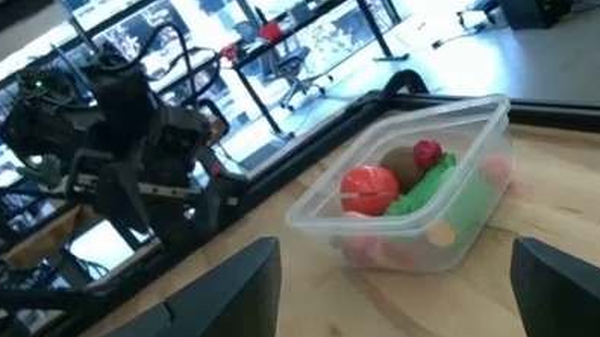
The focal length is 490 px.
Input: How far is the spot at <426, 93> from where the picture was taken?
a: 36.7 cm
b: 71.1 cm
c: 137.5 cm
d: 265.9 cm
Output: b
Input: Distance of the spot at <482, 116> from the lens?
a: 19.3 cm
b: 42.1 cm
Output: b
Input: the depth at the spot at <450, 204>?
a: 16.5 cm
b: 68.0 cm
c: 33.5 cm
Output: c
